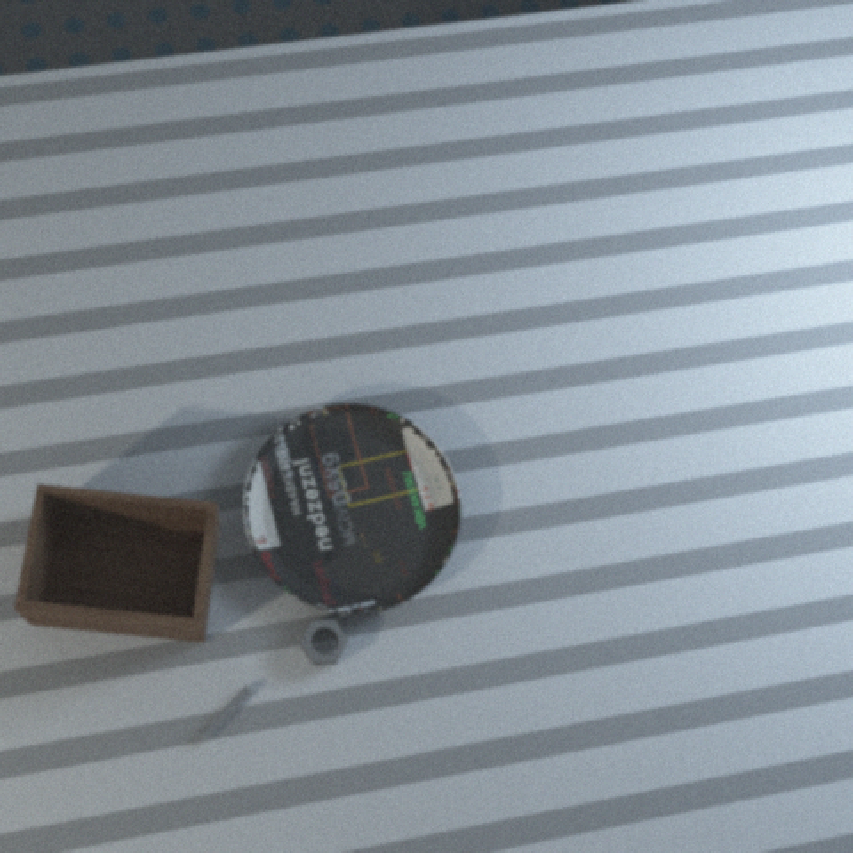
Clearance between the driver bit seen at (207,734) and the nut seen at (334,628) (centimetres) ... 4.0 centimeters
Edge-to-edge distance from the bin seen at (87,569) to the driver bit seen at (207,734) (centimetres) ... 3.7 centimeters
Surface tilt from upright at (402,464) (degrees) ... 90 deg
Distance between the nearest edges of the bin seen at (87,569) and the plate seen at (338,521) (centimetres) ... 1.6 centimeters
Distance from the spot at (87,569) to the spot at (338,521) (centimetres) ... 16.3 centimeters
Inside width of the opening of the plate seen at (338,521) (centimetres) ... 13.9 centimeters
